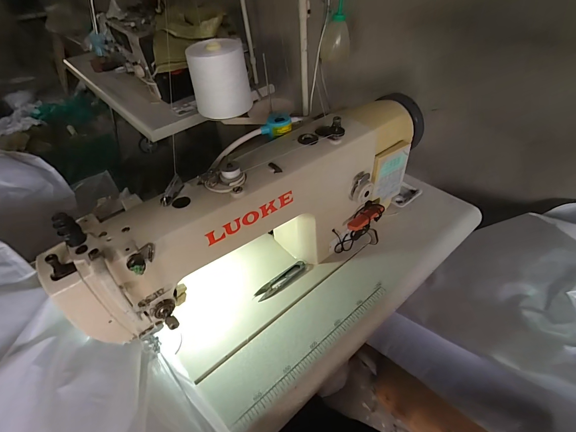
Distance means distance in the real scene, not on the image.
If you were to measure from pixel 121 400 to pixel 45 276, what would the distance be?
191 millimetres

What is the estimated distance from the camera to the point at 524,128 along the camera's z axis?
0.701 m

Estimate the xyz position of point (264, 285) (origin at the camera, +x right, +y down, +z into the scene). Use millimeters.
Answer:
(-41, 119, 517)

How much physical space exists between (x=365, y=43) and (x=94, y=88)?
4.002 feet

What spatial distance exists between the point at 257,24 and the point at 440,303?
121.0 centimetres

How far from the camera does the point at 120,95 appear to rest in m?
1.303

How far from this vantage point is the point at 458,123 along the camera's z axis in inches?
35.51

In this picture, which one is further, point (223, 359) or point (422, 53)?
point (422, 53)

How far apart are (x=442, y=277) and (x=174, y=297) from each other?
1.885 feet

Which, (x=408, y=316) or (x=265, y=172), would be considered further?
(x=408, y=316)

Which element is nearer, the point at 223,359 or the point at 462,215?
the point at 223,359

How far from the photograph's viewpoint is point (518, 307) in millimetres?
575

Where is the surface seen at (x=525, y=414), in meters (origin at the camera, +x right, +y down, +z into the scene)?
(0.430, 0.359, 0.542)

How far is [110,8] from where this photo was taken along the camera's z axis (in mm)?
2017

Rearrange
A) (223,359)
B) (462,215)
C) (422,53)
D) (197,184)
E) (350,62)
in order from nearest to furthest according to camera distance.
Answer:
(197,184) < (223,359) < (462,215) < (422,53) < (350,62)

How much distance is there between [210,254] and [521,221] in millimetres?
729

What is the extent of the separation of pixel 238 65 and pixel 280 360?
2.231ft

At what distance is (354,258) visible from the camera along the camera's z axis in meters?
0.553

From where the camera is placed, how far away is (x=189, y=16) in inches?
46.90

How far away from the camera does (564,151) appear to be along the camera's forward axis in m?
0.813

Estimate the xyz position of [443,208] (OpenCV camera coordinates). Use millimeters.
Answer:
(333, -16, 641)

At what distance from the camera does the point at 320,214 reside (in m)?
0.472

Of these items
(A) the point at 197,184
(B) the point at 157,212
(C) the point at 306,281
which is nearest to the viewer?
(B) the point at 157,212
